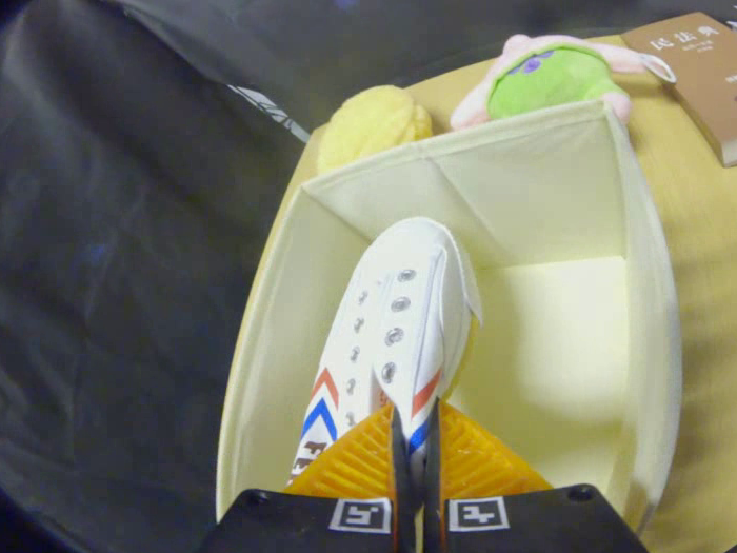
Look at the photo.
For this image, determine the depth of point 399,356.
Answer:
13.3 centimetres
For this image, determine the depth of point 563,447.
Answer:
18.4 centimetres
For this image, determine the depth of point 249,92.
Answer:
68.1 centimetres
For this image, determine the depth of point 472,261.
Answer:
26.4 centimetres
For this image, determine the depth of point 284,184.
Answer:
79.1 centimetres
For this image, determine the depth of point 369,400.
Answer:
13.4 centimetres
